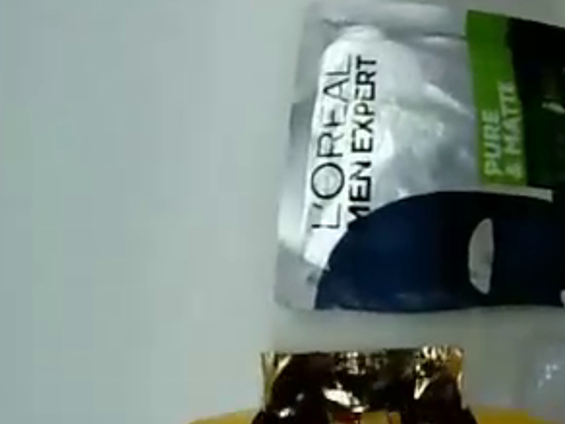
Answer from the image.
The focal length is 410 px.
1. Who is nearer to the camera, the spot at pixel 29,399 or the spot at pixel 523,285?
The spot at pixel 523,285.
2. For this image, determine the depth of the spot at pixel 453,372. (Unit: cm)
11.3 centimetres.
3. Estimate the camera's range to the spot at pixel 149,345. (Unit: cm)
13.5 centimetres.
